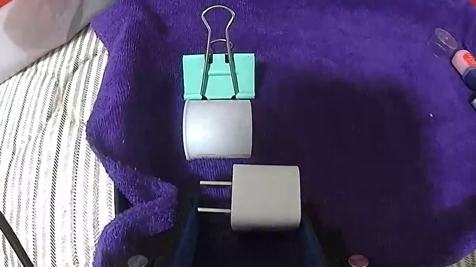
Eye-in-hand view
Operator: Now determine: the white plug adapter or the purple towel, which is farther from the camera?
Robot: the purple towel
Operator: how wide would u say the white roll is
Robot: 31 millimetres
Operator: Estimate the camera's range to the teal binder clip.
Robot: 148 millimetres
